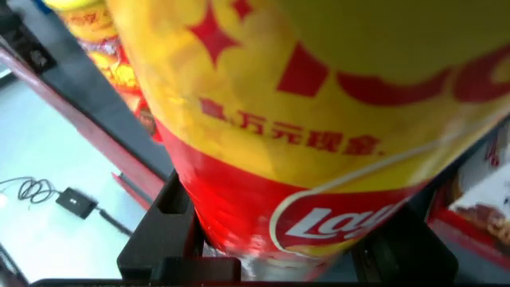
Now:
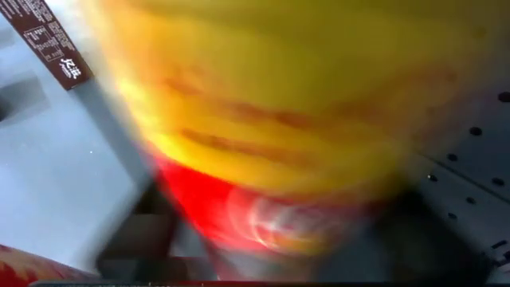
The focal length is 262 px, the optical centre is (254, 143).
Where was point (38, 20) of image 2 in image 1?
out of view
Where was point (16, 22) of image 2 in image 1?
out of view
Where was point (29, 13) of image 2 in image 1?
out of view
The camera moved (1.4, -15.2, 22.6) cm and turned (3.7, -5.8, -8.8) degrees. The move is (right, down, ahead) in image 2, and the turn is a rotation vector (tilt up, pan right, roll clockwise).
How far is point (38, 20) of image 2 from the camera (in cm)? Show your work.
Same point in image 1: out of view, so can't triangulate
Depth ≈ 30.1 cm
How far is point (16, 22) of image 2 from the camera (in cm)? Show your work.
Same point in image 1: out of view, so can't triangulate
Depth ≈ 28.8 cm
